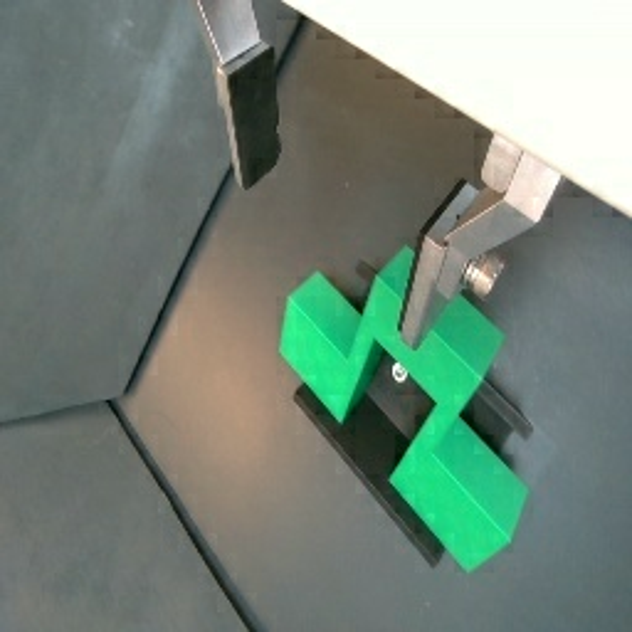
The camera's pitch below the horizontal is 68°.
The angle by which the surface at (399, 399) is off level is 2°.
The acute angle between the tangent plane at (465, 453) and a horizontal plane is 53°.
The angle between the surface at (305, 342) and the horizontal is 39°.
